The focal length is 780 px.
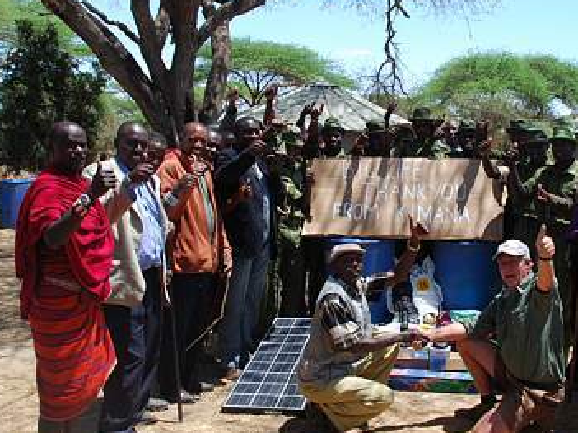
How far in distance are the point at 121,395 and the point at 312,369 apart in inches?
44.0

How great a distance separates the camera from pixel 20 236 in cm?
361

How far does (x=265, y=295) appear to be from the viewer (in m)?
6.59

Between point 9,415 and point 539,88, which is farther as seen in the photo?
point 539,88

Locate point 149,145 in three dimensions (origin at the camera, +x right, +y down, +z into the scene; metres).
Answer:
(-0.81, -0.41, 4.65)

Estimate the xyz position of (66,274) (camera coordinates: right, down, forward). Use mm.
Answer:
(-1003, 261, 3661)

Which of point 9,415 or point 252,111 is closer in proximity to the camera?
point 9,415

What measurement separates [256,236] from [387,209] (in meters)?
1.26

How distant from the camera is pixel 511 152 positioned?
18.5ft

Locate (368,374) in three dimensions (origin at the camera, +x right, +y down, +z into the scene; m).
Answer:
(0.51, 1.01, 4.98)

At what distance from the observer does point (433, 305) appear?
6.24 m

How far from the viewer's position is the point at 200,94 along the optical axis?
3412 centimetres

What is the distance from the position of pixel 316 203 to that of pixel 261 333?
3.94 ft

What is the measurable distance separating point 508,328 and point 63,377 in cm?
262

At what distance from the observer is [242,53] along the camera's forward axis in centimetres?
3191

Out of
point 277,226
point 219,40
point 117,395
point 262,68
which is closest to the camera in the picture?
point 117,395

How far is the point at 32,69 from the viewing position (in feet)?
53.1

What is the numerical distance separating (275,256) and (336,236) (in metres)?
0.54

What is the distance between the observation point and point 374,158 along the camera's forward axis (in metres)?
6.77

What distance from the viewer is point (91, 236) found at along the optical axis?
12.2 feet

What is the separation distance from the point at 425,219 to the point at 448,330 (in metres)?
1.64

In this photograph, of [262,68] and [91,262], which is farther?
[262,68]

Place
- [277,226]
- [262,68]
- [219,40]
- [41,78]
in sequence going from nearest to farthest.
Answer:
[277,226] < [219,40] < [41,78] < [262,68]
